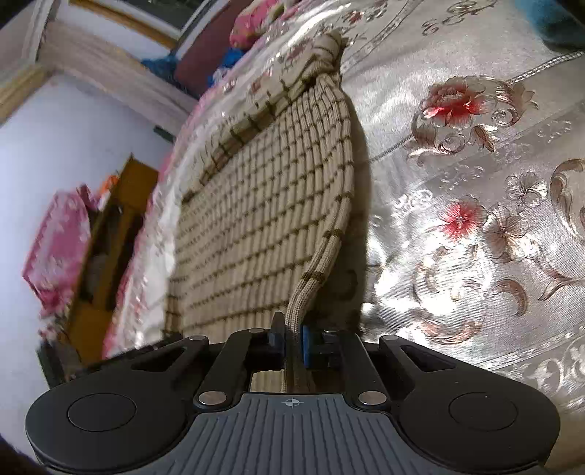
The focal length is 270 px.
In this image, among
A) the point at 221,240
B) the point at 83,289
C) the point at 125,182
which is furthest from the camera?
the point at 125,182

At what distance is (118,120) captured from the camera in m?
1.960

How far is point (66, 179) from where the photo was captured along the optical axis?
1.519 meters

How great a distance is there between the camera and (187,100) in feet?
6.793

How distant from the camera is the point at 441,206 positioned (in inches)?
5.24

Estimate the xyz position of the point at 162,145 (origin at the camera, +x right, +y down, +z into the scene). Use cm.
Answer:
(-127.9, -105.2, 231.4)

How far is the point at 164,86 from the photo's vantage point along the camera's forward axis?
1.911 meters

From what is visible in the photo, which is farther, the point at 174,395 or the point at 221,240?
the point at 221,240

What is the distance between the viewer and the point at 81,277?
44.13 inches

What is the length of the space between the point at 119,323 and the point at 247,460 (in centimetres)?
89.9

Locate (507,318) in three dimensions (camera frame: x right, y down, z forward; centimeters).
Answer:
(9.3, 2.9, 9.0)

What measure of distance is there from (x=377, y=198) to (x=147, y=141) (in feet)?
8.806

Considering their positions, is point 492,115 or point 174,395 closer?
point 174,395

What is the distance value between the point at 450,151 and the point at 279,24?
0.825 metres

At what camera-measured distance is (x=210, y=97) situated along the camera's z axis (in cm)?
100.2

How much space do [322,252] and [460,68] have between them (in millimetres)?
179

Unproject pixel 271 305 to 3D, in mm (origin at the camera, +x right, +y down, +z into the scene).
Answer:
(-15, 35, 184)

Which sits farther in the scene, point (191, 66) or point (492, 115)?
point (191, 66)

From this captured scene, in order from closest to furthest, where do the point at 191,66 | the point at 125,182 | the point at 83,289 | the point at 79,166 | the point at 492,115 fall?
the point at 492,115, the point at 83,289, the point at 125,182, the point at 79,166, the point at 191,66

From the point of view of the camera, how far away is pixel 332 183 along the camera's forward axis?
19.3 cm

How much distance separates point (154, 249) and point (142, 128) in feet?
7.493

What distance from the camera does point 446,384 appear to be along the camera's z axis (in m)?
0.058

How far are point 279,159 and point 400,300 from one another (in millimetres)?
195
